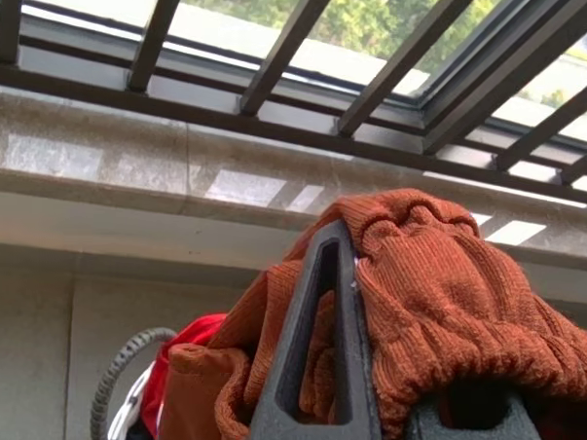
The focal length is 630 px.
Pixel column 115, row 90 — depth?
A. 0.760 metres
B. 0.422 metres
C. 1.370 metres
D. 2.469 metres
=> A
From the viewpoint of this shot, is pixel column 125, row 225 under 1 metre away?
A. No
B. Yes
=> B
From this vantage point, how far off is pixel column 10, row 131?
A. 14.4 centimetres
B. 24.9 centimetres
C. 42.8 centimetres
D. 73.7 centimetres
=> D
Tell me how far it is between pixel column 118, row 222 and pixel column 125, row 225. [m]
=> 0.010 metres
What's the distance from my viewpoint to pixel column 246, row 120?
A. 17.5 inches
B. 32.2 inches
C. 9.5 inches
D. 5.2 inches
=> B
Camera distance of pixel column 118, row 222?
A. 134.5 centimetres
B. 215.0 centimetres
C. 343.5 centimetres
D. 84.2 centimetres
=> D
